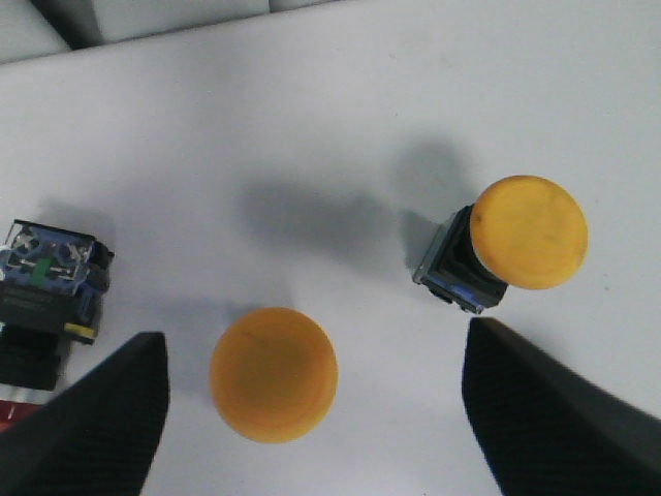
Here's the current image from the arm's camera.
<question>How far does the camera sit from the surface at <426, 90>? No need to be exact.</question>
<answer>~268 mm</answer>
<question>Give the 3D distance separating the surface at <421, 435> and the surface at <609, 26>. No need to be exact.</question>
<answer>~243 mm</answer>
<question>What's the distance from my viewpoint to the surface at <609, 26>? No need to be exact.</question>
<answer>~287 mm</answer>
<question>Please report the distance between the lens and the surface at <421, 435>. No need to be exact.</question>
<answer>~227 mm</answer>
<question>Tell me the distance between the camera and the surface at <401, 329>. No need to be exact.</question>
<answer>~237 mm</answer>
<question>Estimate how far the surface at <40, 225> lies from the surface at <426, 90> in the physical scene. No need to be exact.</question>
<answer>~192 mm</answer>
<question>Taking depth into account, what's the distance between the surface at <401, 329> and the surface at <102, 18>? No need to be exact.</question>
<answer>~207 mm</answer>
